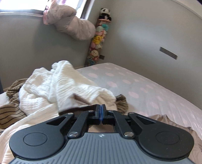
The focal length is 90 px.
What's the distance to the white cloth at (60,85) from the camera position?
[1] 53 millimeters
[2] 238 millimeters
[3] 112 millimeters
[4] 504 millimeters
[2] 238 millimeters
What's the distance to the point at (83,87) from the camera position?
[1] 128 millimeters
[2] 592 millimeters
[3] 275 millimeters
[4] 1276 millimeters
[3] 275 millimeters
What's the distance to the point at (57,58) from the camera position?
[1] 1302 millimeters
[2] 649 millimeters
[1] 1302 millimeters
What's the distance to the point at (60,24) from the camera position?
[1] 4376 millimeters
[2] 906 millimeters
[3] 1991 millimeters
[2] 906 millimeters
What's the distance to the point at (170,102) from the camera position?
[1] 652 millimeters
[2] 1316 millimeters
[1] 652 millimeters
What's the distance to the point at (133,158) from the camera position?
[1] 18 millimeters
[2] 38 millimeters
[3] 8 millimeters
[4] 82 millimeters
[2] 38 millimeters
